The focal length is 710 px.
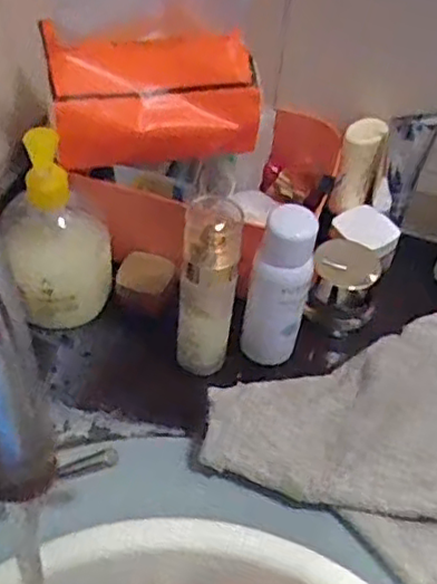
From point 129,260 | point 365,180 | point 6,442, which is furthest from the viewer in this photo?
point 365,180

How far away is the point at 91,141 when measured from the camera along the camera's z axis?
52.0 centimetres

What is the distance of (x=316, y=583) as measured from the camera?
1.461ft

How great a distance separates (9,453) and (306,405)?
333 mm

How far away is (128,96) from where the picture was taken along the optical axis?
0.509 meters

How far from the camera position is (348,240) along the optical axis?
2.041 ft

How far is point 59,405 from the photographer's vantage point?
53.3cm

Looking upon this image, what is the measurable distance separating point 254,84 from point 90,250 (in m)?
0.183

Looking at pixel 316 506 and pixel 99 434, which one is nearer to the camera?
pixel 316 506

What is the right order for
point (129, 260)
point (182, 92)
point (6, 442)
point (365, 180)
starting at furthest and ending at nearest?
1. point (365, 180)
2. point (129, 260)
3. point (182, 92)
4. point (6, 442)

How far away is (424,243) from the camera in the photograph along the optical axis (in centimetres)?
70.0

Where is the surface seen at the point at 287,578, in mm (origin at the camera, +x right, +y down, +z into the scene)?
(43, 180, 446)

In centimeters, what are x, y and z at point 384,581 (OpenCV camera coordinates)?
(10.4, 18.1, 44.7)

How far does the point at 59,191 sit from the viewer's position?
1.700ft

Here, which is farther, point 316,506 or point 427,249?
point 427,249

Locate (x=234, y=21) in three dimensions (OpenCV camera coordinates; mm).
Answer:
(11, -190, 495)

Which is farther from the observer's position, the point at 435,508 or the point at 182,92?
the point at 182,92

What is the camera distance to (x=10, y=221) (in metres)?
0.535

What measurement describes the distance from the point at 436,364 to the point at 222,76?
28.1cm

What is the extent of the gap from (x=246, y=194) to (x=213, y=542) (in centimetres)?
30.7

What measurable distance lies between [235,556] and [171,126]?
0.304 meters

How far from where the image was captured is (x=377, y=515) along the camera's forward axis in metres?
0.470

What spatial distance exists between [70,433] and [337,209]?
32.1 centimetres
